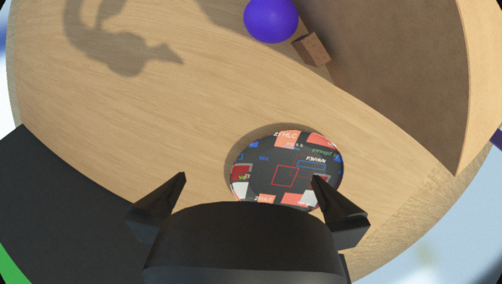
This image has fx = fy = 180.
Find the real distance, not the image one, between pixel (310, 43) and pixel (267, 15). 5.5 centimetres
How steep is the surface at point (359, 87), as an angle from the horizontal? 90 degrees
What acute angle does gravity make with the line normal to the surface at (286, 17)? 27 degrees
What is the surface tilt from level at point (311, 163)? 0 degrees
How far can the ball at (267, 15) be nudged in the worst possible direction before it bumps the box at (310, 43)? 0.8 centimetres
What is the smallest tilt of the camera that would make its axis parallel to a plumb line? 30 degrees
